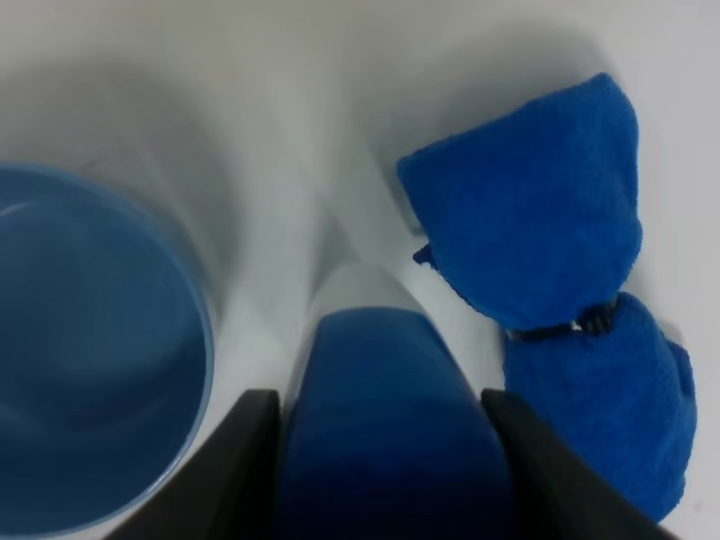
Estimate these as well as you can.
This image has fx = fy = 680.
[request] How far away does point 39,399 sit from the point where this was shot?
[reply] 24.9 cm
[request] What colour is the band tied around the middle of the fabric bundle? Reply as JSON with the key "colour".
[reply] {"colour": "black"}
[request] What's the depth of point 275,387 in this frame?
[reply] 26.6 cm
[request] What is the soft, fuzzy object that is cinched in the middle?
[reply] A bundled cloth or towel
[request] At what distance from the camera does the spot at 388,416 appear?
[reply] 9.7 cm
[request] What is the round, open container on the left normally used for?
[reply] Holding things, such as food or drink
